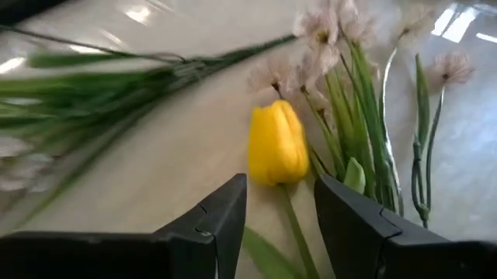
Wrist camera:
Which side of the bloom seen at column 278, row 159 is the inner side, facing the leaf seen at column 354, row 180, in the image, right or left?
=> right
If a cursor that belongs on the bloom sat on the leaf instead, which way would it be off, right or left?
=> right
